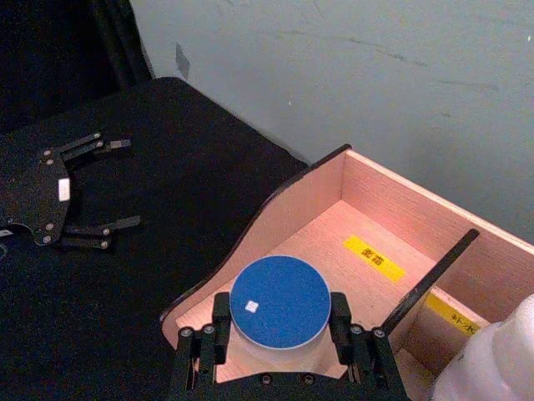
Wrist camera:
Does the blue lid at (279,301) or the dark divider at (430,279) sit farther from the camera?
dark divider
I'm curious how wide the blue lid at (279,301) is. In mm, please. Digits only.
46
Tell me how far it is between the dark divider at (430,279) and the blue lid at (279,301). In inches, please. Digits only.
3.5
